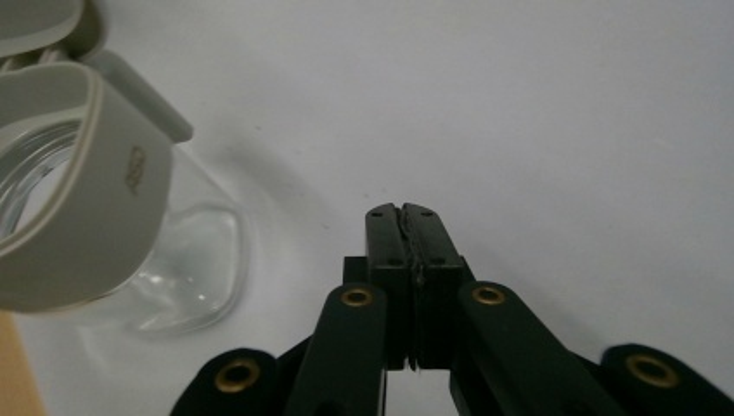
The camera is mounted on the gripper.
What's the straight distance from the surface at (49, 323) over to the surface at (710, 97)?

Straight line: 37.4 centimetres.

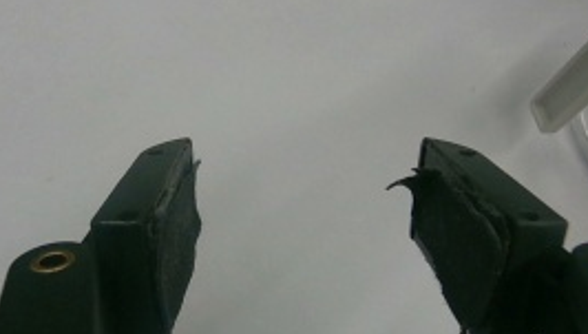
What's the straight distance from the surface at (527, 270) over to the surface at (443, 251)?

Straight line: 2.1 centimetres.

